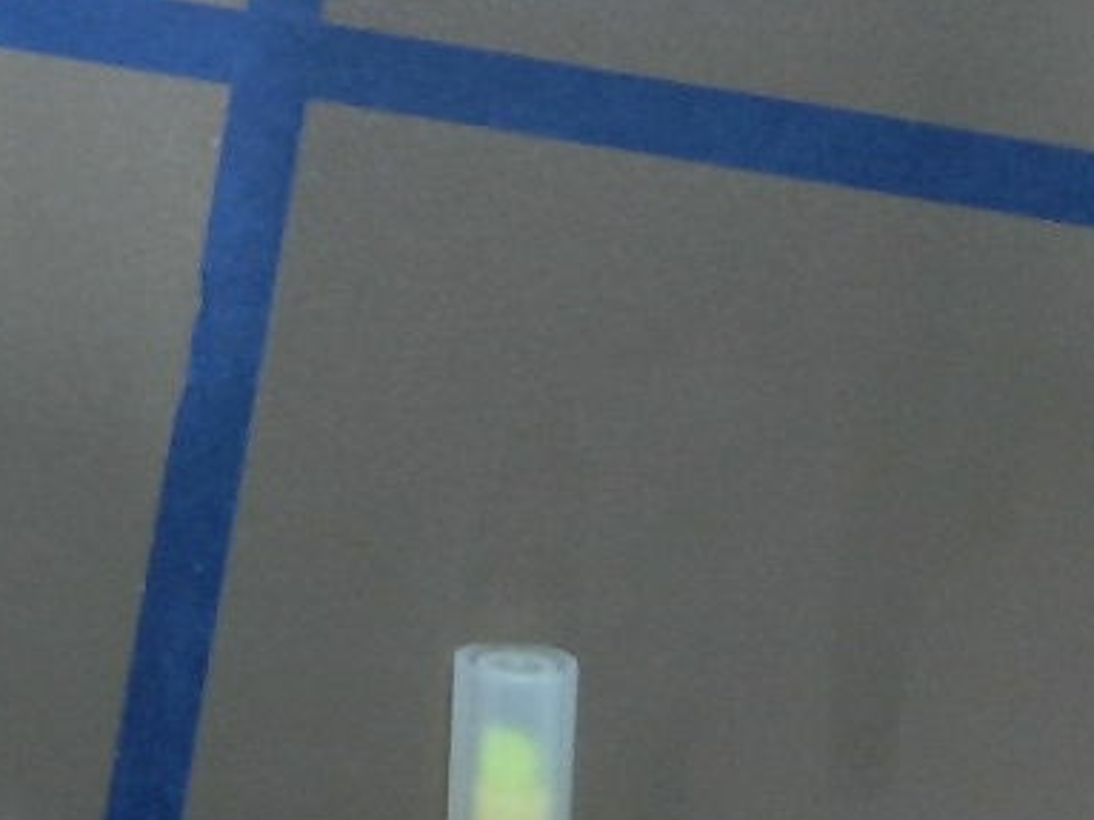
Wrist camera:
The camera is 0.174 metres above the table.
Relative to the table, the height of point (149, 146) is 0.000 metres.
